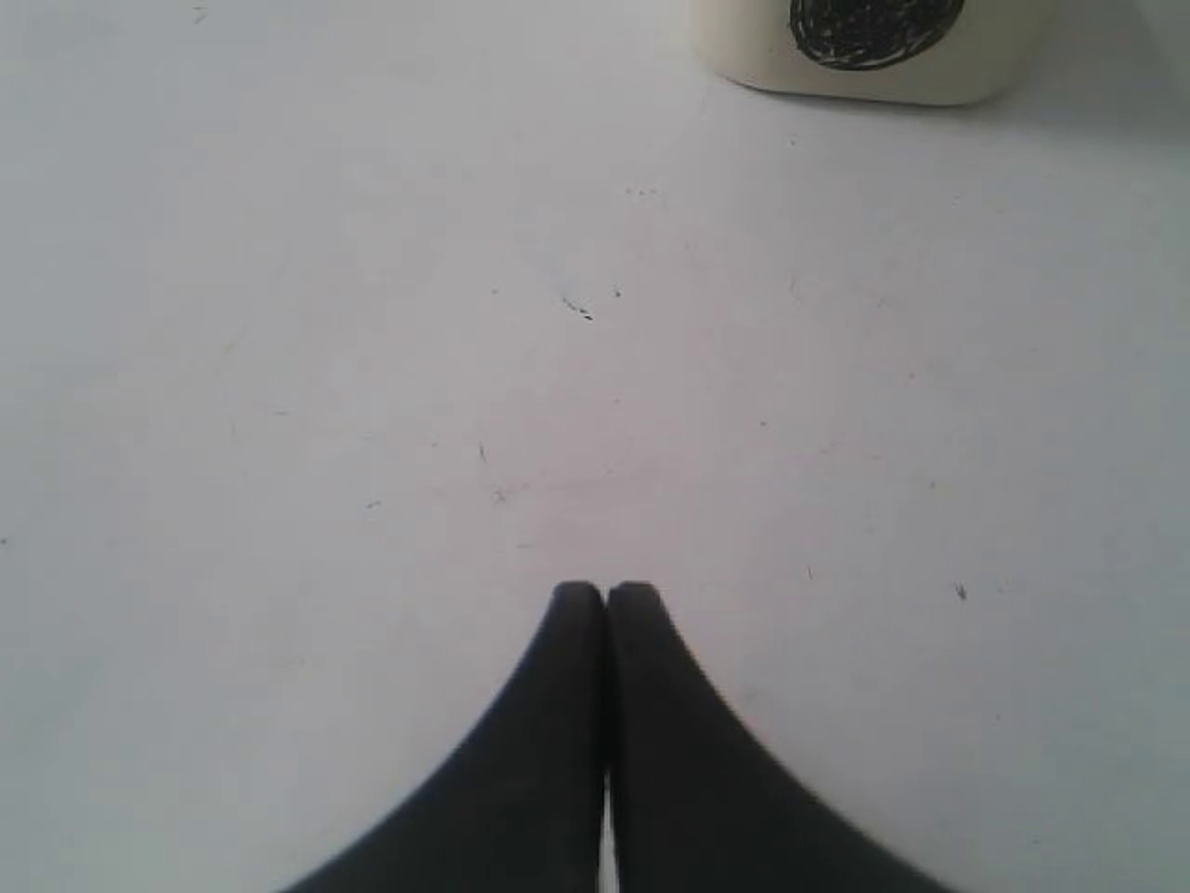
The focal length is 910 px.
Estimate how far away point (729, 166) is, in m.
0.372
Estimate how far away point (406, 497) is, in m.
0.258
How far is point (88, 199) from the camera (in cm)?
33.6
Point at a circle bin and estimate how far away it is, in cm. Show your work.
Pixel: (867, 38)
Opposite edges: (698, 52), (1029, 52)
Apparent size = 1029 - 698 = 331 px
Physical size ≈ 13.9 cm
Distance from the camera = focal length · physical size / apparent size = 910 · 13.9 / 331 = 38.2 cm
